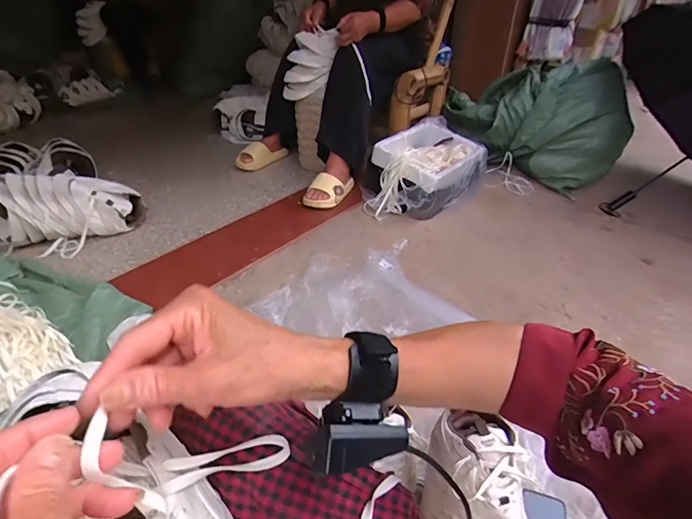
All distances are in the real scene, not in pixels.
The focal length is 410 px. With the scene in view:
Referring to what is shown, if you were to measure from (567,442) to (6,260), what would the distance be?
1245mm

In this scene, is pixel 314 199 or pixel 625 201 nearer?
pixel 314 199

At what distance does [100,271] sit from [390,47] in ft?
3.58

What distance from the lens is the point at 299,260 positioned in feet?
3.67

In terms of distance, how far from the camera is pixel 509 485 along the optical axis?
584 millimetres

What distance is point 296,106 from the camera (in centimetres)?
140.6

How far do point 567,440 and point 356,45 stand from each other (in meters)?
1.24

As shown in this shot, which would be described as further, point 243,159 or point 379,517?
point 243,159

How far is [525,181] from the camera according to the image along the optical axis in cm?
157.1

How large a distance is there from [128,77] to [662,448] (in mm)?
2683

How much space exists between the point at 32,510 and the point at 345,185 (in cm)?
123.1

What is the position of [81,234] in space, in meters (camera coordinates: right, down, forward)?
(-0.721, -0.067, 1.129)

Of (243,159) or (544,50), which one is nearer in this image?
(243,159)

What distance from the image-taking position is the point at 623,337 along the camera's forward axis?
1.08 meters

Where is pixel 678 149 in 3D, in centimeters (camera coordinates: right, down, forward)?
(145.0, -48.0, 180.6)

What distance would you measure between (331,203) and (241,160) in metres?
0.43

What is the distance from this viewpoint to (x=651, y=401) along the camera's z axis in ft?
0.85

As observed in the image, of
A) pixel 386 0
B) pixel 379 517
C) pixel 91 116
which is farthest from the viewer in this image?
pixel 91 116

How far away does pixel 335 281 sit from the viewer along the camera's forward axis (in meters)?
1.01

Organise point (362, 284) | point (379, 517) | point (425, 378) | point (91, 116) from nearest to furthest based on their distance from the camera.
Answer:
point (425, 378) → point (379, 517) → point (362, 284) → point (91, 116)

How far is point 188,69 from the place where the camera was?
2.17 metres

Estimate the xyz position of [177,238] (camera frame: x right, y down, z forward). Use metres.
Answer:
(-0.480, -0.058, 1.178)

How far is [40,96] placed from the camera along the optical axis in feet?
6.93
